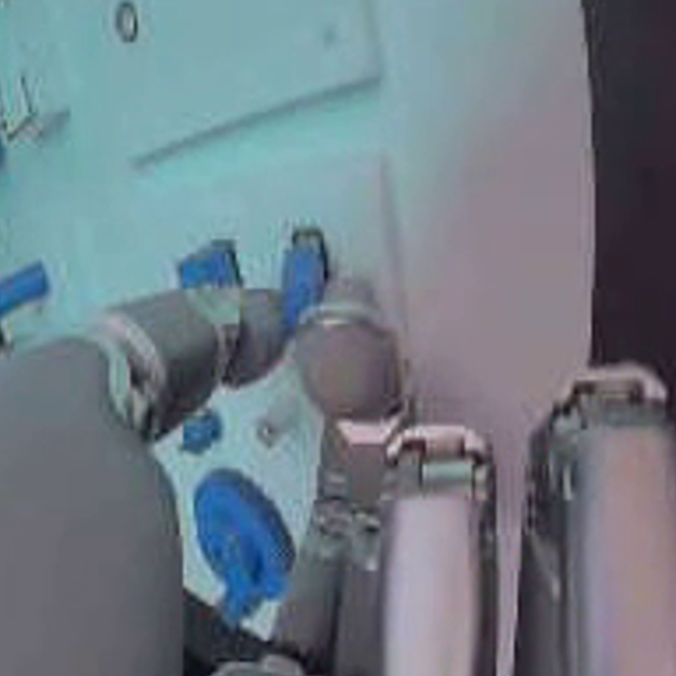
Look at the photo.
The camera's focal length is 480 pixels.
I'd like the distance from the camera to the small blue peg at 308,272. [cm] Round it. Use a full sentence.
The small blue peg at 308,272 has a depth from the camera of 14 centimetres.
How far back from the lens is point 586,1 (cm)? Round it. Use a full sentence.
The estimated depth of point 586,1 from the camera is 9 centimetres.
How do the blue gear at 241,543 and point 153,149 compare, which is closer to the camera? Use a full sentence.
Out of the blue gear at 241,543 and point 153,149, closest to the camera is point 153,149.
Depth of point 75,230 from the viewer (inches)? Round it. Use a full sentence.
The distance from the camera to point 75,230 is 9 inches.
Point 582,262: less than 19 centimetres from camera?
yes
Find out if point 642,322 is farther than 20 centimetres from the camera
no
